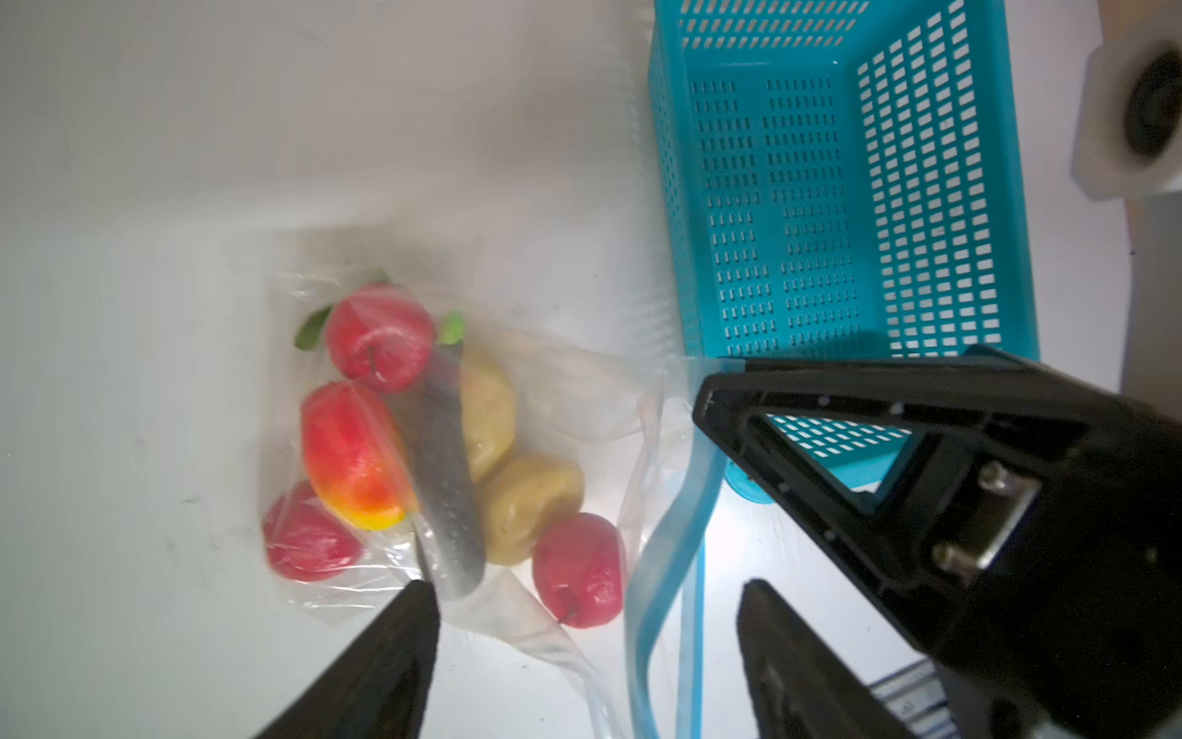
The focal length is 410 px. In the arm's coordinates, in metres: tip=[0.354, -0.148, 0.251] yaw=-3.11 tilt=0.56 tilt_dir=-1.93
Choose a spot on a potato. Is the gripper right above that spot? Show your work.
Potato: pixel (531, 494)
Spot straight below the gripper: (520, 463)
Gap right in the picture ≈ 0.006 m
Gap up in the picture ≈ -0.017 m
Picture right, in the arm's axes = (cos(yaw), sin(yaw)) = (cos(-3.11), sin(-3.11)) = (-1.000, -0.032)
Picture up, in the arm's axes = (-sin(yaw), cos(yaw)) = (0.032, -1.000)
Move = gap right * picture right + gap up * picture up = 0.006 * (-1.000, -0.032) + (-0.017) * (0.032, -1.000) = (-0.007, 0.017) m
Goal = tip + move = (0.354, -0.148) + (-0.007, 0.017) = (0.347, -0.131) m
Distance to move = sqrt((-0.007)^2 + 0.017^2) = 0.018 m
Lined up (within 0.02 m)? 0.018 < 0.02, so yes
